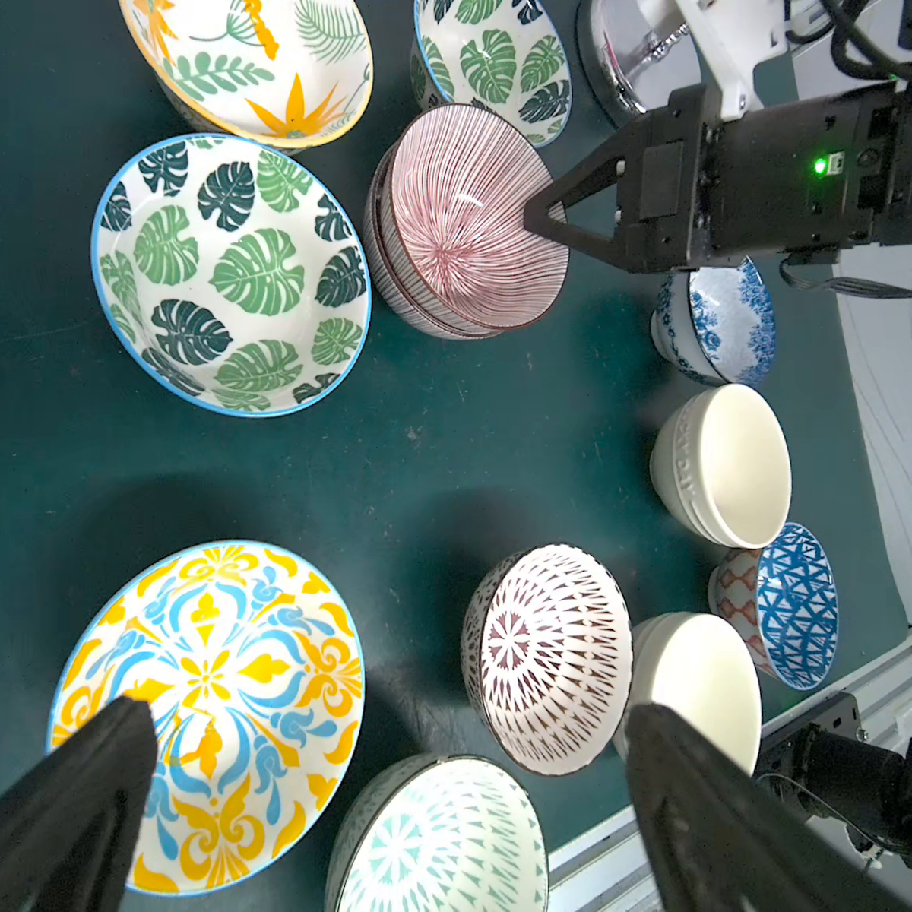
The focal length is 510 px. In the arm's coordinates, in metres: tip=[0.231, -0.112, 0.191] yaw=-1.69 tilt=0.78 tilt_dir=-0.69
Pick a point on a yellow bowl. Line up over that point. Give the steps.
Yellow bowl: at (264, 68)
Where the gripper would land: (224, 611)
Gap right in the image ≈ 0.007 m
Gap up in the image ≈ 0.278 m
Image right, in the arm's axes = (cos(yaw), sin(yaw)) = (cos(-1.69), sin(-1.69)) = (-0.119, -0.993)
Image up, in the arm's axes = (-sin(yaw), cos(yaw)) = (0.993, -0.119)
Move = gap right × image right + gap up × image up = 0.007 × (-0.119, -0.993) + 0.278 × (0.993, -0.119) = (0.275, -0.040) m
Target = tip + move = (0.231, -0.112) + (0.275, -0.040) = (0.506, -0.152) m
Distance to move = √(0.275² + (-0.040)²) = 0.278 m
Already lined up (within 0.02 m)? 0.278 ≥ 0.02, so no
